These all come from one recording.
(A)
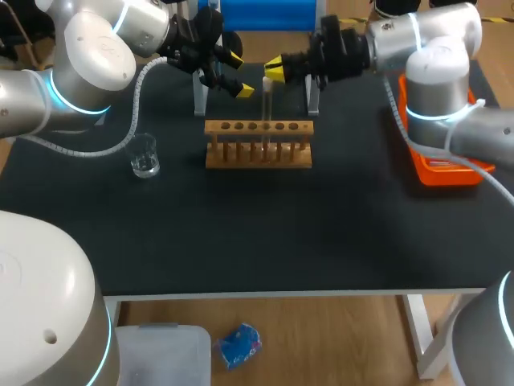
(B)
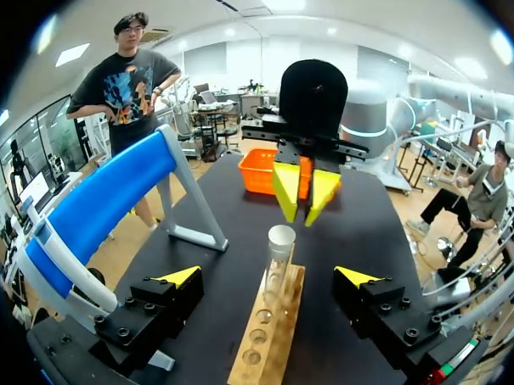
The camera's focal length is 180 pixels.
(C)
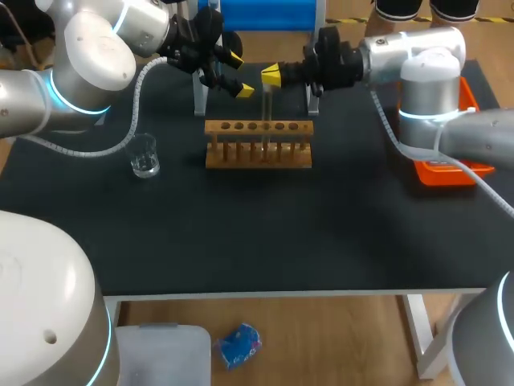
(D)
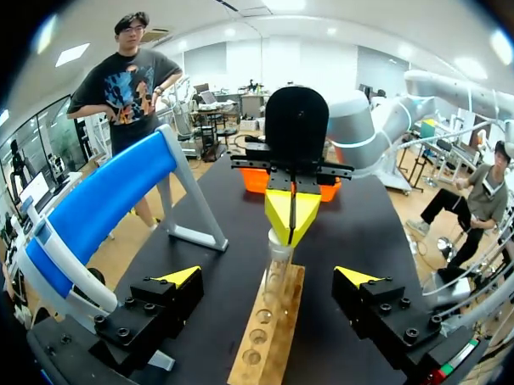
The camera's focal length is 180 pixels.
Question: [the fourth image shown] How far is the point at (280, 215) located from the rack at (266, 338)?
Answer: 16.3 centimeters.

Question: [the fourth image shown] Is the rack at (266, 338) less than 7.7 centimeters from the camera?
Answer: No.

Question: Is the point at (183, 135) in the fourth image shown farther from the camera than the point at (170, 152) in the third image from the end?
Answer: Yes.

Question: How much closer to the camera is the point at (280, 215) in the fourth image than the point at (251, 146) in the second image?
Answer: 280.5 centimeters.

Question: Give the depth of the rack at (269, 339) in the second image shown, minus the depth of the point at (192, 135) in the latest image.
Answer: -240.7 centimeters.

